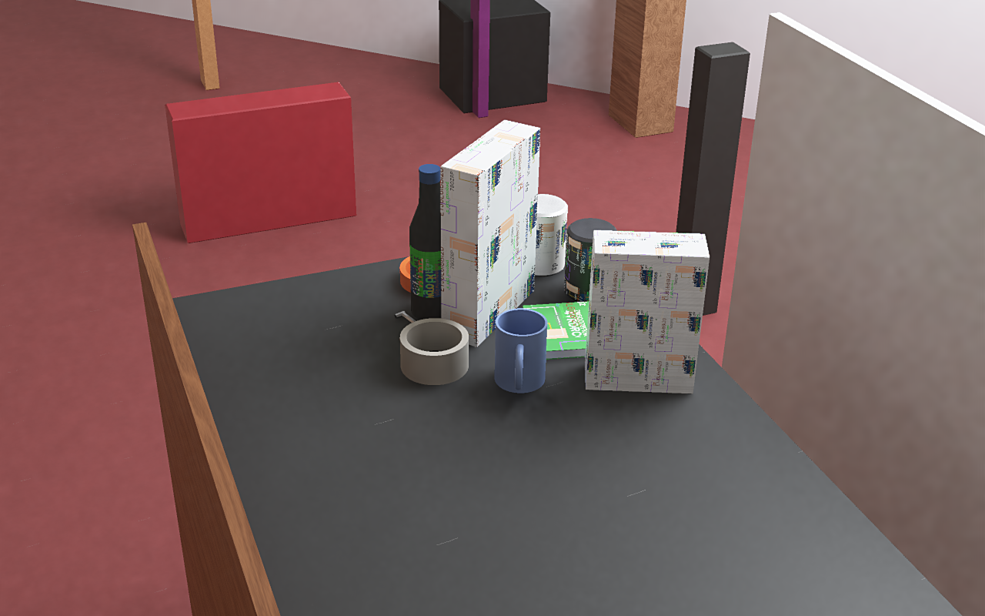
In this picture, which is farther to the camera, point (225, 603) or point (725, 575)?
point (225, 603)

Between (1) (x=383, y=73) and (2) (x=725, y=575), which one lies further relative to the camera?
(1) (x=383, y=73)

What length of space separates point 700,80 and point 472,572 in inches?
73.75

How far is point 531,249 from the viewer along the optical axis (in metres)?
1.847

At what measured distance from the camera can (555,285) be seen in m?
1.916

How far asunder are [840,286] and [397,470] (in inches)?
33.08

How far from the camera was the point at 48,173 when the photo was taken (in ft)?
13.080

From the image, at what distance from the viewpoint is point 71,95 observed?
4541 millimetres

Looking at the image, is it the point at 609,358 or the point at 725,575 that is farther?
the point at 609,358

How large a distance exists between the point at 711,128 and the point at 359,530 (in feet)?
6.068

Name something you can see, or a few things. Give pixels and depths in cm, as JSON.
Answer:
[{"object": "mug", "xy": [520, 350], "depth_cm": 161.7}, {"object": "box", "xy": [489, 227], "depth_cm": 169.7}]

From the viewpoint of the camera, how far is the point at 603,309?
5.291 ft

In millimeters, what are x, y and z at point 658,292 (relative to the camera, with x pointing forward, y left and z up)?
(1596, -212, 20)

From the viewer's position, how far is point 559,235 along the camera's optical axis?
190.5 cm

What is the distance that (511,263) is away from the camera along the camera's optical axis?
5.890ft

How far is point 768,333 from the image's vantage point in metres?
2.209

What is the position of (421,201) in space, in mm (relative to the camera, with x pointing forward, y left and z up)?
(1742, 100, 149)

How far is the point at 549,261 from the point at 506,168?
263mm
